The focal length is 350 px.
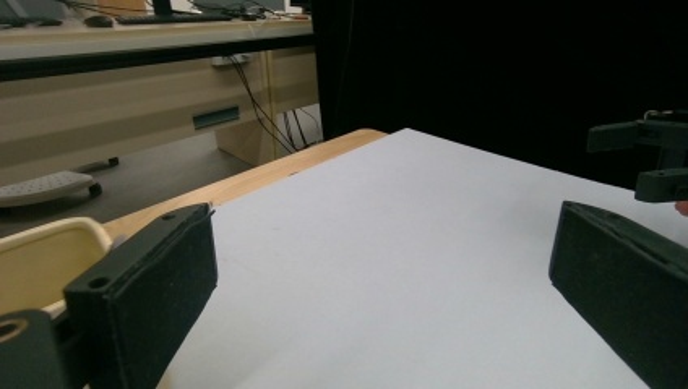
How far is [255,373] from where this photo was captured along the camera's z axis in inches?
9.62

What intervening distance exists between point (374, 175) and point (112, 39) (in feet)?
3.545

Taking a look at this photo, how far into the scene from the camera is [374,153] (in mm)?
583

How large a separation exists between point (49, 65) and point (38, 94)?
13.53 inches

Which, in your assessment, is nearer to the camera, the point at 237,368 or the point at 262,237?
the point at 237,368

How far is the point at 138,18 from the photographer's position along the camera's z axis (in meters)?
1.356

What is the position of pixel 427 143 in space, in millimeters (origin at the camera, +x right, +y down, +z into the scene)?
(146, -91, 621)

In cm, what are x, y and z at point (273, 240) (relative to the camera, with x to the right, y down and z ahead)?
(-7.6, 4.9, 37.6)

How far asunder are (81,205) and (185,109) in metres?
0.692

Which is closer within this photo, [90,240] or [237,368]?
[90,240]

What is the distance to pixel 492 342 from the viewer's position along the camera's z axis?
0.875ft

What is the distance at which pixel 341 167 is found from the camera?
53.3 cm

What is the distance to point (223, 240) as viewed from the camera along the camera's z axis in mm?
376

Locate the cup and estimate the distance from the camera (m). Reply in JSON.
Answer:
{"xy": [41, 260], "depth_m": 0.206}

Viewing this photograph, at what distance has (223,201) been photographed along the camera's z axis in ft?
1.575

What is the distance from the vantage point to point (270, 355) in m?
0.256

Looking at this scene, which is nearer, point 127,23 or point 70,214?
point 127,23

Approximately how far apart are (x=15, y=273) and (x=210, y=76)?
1.387 metres
